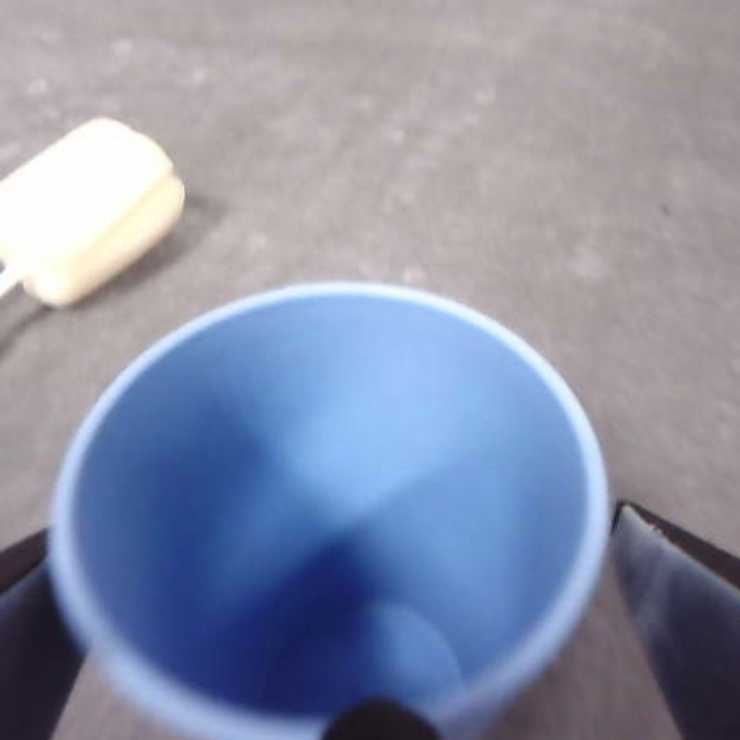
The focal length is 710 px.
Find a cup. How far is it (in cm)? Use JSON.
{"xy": [329, 504], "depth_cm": 15.9}
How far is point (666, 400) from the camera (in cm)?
24.9
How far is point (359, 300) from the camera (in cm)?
13.3
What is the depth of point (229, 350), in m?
0.130
